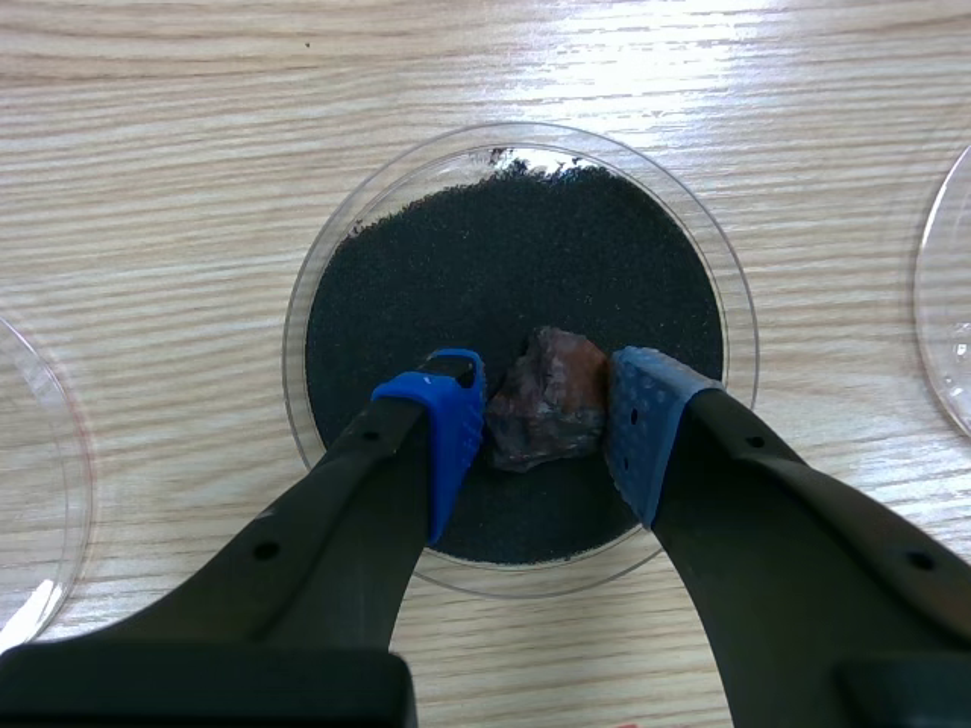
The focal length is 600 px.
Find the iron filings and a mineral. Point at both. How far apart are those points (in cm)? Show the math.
Iron filings: at (501, 273), depth ≈ 12.2 cm
Mineral: at (545, 417), depth ≈ 13.5 cm
Difference in the image plane ≈ 3.2 cm
Depth difference = 13.5 - 12.2 = 1.3 cm
Total distance = √(difference in the image plane² + depth difference²) = √(3.2² + 1.3²) = 3.5 cm
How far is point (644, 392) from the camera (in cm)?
12.3
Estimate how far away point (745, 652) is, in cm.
9.6
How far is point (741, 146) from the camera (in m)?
0.125
